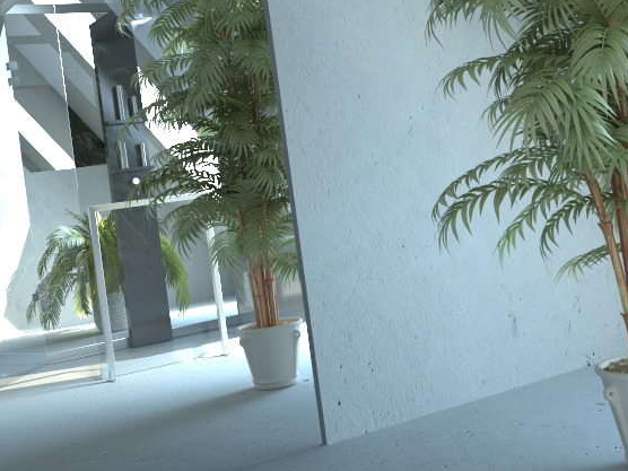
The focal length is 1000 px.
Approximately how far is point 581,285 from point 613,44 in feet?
5.78

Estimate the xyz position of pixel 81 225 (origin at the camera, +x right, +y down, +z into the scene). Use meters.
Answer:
(-0.64, -0.03, 2.84)

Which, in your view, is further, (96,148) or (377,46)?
(377,46)

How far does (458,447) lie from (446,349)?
55cm

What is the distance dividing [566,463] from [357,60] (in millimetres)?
1441

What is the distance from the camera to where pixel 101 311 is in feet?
9.41

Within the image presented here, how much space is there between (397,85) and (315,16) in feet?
1.22

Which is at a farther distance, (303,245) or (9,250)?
(303,245)

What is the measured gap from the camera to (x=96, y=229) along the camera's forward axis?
286cm

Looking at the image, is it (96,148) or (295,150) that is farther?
(295,150)

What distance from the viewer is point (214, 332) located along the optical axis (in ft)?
9.93

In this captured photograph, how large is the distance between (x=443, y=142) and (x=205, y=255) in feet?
3.12

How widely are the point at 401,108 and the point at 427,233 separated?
43 centimetres

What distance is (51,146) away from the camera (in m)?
2.81

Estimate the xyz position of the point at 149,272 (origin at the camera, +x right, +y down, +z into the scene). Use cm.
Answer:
(-47, 10, 294)

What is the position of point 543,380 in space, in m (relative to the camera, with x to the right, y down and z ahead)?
(0.83, 0.52, 3.61)

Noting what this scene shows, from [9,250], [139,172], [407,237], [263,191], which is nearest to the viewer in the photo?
[9,250]

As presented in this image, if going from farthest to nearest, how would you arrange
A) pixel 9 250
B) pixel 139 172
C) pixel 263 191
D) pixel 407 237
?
pixel 407 237 > pixel 263 191 > pixel 139 172 > pixel 9 250

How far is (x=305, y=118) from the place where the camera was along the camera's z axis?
10.4 ft

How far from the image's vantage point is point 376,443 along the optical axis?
10.2ft

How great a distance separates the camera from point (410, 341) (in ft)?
11.0

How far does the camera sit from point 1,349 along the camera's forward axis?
2.74 m

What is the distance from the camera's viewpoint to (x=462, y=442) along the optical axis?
2970 millimetres
